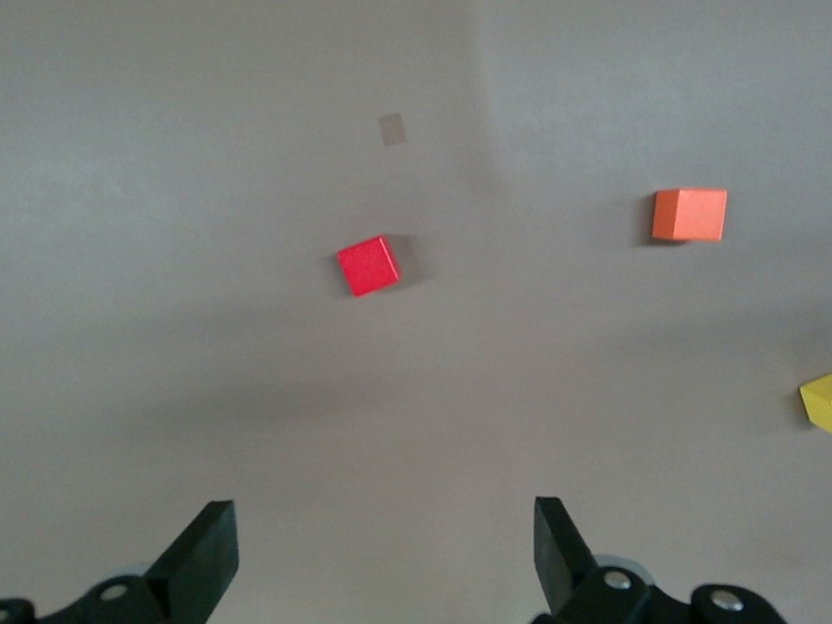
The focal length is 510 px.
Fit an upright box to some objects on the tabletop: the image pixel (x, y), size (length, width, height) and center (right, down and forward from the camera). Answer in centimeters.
1. orange cube: [680, 213]; [5.7, 4.8, 4.5]; [27.5, -10.0, 51.1] cm

